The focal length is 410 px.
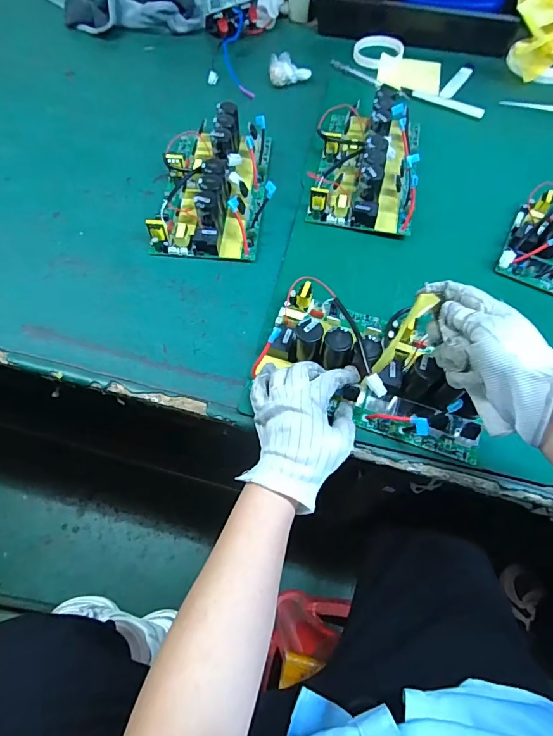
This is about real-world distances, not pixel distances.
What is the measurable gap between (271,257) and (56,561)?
3.201 feet

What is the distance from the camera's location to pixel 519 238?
0.527 meters

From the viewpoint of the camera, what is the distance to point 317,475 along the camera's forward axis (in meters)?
0.357

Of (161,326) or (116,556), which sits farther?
(116,556)

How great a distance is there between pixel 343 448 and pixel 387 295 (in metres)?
0.237

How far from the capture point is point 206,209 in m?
0.505

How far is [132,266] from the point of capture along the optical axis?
52.1 centimetres

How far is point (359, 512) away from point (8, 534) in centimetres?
90.2

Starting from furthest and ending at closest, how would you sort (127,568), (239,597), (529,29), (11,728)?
(127,568), (529,29), (11,728), (239,597)

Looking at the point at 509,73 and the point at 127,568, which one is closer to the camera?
the point at 509,73

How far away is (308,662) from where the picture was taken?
53.6cm

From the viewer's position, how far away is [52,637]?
0.396m

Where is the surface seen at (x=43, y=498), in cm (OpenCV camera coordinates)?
(-62.1, 35.0, 107.8)

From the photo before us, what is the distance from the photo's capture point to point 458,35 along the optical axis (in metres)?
0.751

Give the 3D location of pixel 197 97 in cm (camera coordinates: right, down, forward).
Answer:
(-13.2, -45.4, 69.3)

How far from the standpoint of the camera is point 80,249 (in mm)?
534

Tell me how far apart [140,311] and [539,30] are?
0.800m

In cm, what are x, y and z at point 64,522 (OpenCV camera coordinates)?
(-55.6, 40.6, 106.0)

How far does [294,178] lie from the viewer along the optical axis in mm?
604

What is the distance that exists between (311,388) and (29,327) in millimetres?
347

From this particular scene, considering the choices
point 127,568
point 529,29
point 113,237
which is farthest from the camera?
point 127,568

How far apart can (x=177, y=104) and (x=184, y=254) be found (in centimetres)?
33.9

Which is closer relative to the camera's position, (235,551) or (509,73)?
(235,551)
